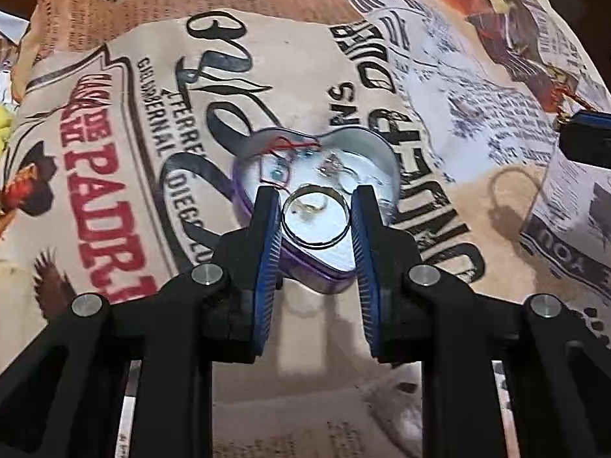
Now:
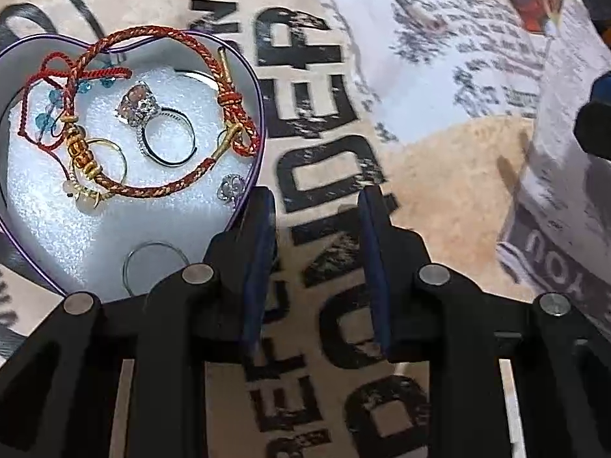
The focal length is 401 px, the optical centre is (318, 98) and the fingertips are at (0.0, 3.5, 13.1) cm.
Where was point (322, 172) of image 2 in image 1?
[412, 202]
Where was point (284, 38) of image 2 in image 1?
[385, 127]
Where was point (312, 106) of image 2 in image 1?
[404, 166]
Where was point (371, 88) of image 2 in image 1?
[438, 155]
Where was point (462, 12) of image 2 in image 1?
[494, 104]
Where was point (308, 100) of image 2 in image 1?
[401, 163]
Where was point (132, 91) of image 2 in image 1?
[329, 158]
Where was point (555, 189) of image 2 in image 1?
[563, 209]
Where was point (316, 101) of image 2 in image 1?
[406, 163]
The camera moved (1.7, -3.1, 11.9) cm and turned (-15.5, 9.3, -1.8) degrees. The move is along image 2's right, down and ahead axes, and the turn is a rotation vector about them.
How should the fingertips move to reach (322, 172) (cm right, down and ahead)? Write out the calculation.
Match in image 1: (412, 202)
Lens distortion: too large to triangulate
Estimated depth ≈ 16.1 cm
Right of the camera = (x − centre x) × depth / focal length = (322 − 318) × 16.1 / 401 = 0.2 cm
Down from the camera = (y − centre y) × depth / focal length = (172 − 98) × 16.1 / 401 = 3.0 cm
Offset = (right, down, depth) − fingertips = (0.2, 3.0, 16.1) − (0.0, 3.5, 13.1) = (0.2, -0.5, 3.0) cm
Between the fingers? no
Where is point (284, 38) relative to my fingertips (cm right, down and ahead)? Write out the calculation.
Match in image 1: (385, 127)
Lens distortion: small
With the camera's turn undone = (385, 127) rotated by (15.5, -9.3, 1.8) degrees = (320, 19)
Parallax in x = 320 − 284 = 36 px
Pixels from centre = 320 − 318 = 2 px
Depth = (focal length × move right − pixels from centre × move ahead) / parallax = (401 × 1.7 − 2 × 11.9) / 36 = (681.7 − 23.8) / 36 = 657.9 / 36 = 18.3 cm
Right of the camera = (x − centre x) × depth / focal length = (284 − 318) × 18.3 / 401 = -1.6 cm
Down from the camera = (y − centre y) × depth / focal length = (38 − 98) × 18.3 / 401 = -2.7 cm
Offset = (right, down, depth) − fingertips = (-1.6, -2.7, 18.3) − (0.0, 3.5, 13.1) = (-1.6, -6.2, 5.2) cm
Between the fingers? no
